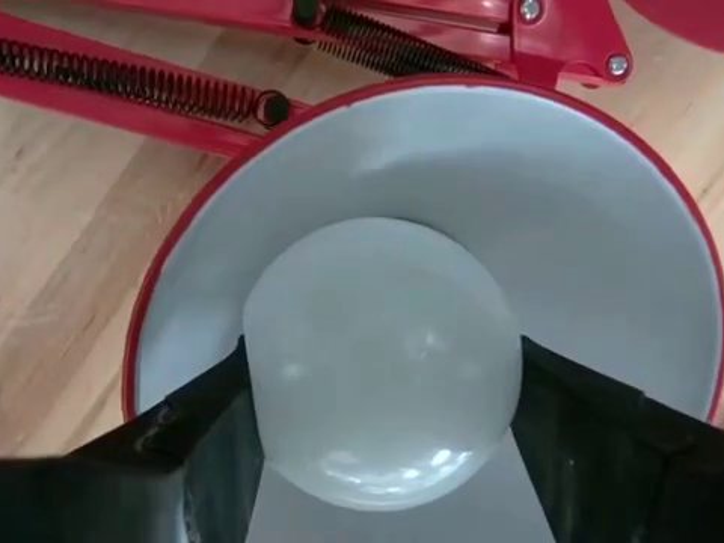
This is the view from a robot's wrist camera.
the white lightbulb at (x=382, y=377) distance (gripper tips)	0.8 in
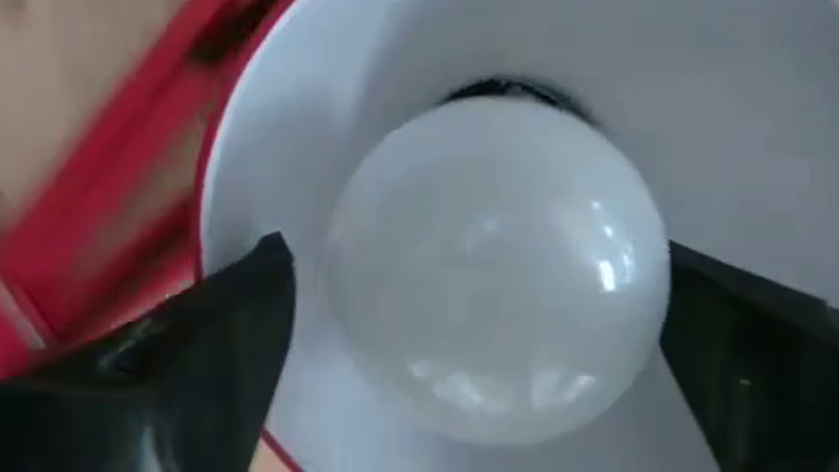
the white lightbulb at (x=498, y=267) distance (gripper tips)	0.9 in
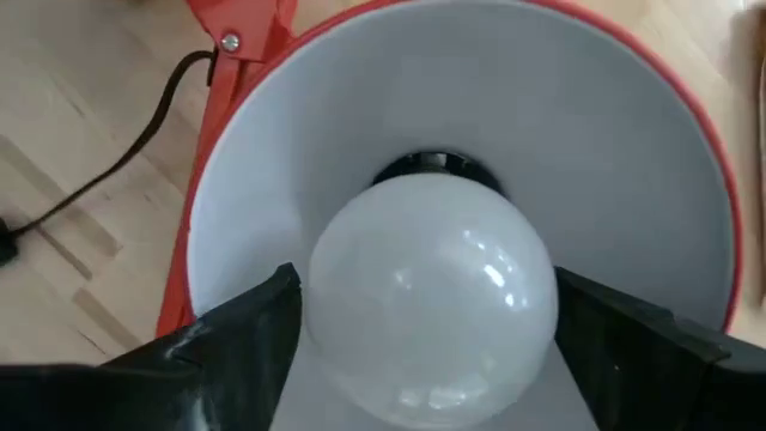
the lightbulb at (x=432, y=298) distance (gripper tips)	1.1 in
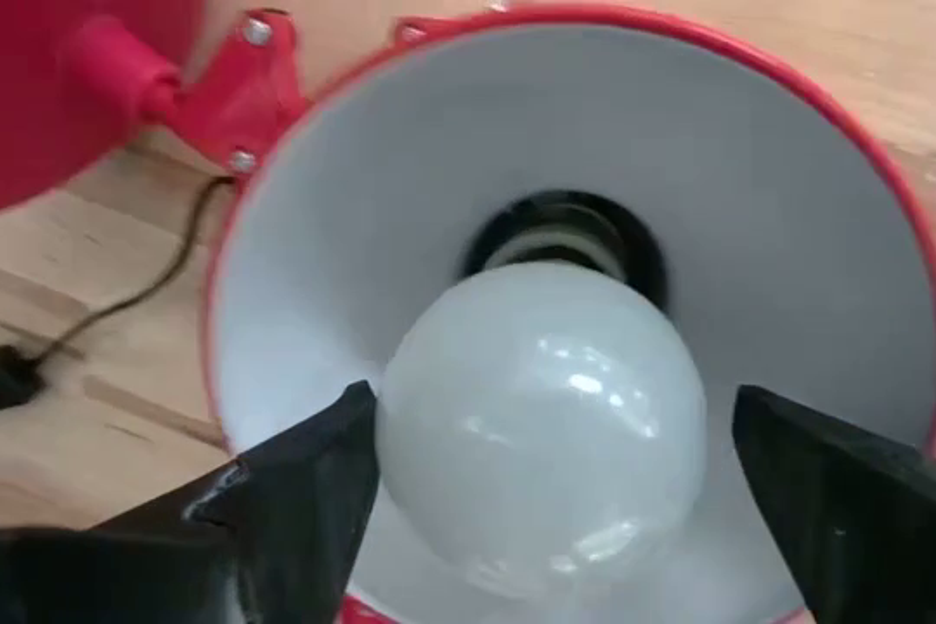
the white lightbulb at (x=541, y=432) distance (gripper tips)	0.9 in
